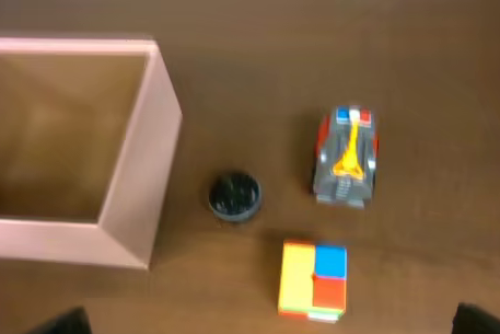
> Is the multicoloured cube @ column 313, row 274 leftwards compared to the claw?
No.
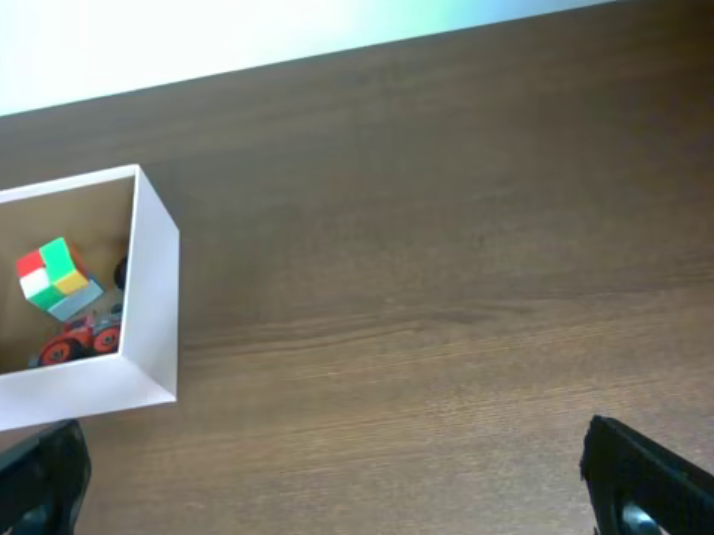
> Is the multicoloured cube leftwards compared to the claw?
Yes.
